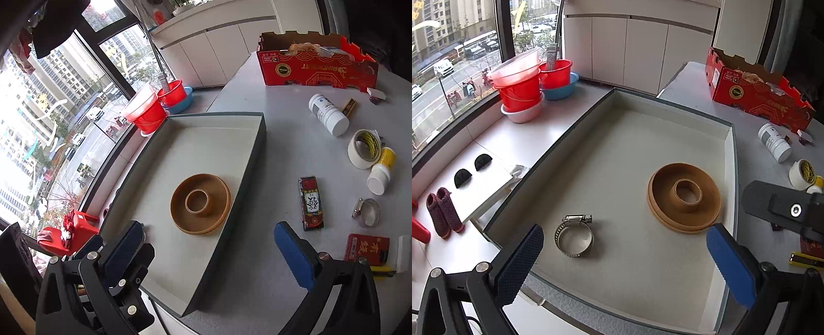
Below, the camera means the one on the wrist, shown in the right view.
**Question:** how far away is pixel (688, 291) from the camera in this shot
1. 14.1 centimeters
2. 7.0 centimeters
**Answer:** 1. 14.1 centimeters

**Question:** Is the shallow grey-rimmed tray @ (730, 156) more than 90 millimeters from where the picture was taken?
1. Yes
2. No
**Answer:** 1. Yes

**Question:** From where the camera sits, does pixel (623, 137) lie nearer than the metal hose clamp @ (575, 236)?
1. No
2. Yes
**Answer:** 1. No

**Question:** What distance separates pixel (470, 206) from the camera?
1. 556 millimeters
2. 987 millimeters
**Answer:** 1. 556 millimeters

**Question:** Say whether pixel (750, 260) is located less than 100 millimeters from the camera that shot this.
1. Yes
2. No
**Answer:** 1. Yes

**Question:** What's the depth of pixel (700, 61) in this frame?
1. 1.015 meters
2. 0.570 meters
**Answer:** 1. 1.015 meters

